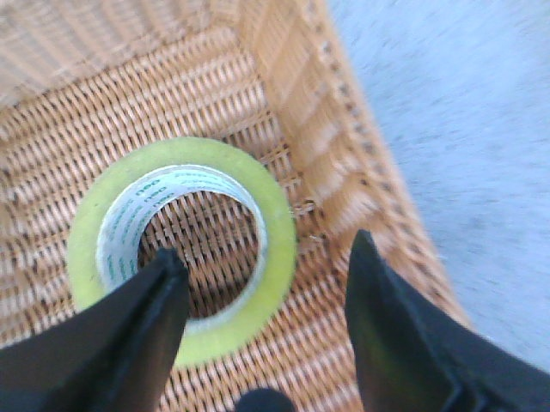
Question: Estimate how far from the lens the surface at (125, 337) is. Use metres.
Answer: 0.079 m from the camera.

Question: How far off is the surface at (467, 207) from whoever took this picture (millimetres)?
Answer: Approximately 268 mm.

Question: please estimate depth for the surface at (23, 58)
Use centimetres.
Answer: 25.8 cm.

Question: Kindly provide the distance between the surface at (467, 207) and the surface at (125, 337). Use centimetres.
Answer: About 24.1 cm, straight-line.

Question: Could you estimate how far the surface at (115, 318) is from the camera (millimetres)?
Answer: Looks like 80 mm.

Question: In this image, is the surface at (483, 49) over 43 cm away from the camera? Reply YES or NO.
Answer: NO

